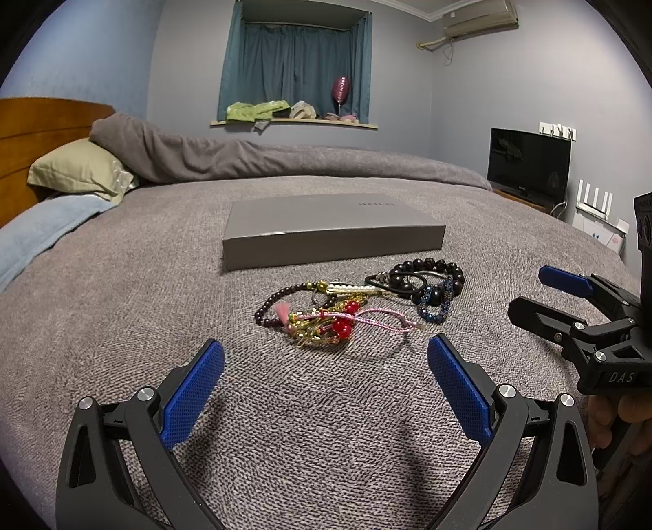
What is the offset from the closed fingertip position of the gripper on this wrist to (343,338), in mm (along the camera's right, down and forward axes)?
(11, 10, 30)

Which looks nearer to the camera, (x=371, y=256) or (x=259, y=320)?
(x=259, y=320)

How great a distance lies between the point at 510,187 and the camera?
4.539 ft

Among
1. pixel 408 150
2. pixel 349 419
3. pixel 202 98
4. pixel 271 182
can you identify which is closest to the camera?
pixel 349 419

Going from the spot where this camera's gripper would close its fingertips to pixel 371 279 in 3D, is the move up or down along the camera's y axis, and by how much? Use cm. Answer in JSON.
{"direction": "up", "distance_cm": 2.5}

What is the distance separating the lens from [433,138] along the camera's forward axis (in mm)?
2331

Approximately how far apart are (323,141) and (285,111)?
1.601ft

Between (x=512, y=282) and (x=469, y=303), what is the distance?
95 millimetres

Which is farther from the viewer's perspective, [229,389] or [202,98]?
[202,98]

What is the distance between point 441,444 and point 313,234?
0.736 ft

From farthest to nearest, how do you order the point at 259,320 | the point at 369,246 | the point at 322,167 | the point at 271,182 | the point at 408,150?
the point at 408,150 → the point at 322,167 → the point at 271,182 → the point at 369,246 → the point at 259,320

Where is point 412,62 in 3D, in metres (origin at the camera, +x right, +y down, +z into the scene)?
(0.937, -2.262, 1.921)

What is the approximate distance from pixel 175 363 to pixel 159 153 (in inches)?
37.09

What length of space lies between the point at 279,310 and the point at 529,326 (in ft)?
0.55

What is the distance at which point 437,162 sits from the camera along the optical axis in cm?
105.1

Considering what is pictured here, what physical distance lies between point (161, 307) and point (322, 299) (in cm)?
14.4

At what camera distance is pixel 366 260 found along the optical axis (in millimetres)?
286

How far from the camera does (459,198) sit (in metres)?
0.68

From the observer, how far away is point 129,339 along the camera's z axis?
140mm

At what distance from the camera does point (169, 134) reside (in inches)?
29.00

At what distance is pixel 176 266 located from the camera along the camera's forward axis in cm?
25.6

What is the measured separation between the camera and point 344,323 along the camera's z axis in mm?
164

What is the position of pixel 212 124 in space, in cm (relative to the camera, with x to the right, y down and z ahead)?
(-100.4, -128.3, 178.3)

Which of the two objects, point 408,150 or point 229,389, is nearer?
point 229,389

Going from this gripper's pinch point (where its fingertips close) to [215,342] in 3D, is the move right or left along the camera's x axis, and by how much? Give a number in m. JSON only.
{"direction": "left", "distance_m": 0.049}

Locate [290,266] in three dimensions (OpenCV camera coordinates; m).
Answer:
(-0.039, -0.003, 0.269)

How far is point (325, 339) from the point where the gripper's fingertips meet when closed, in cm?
3.2
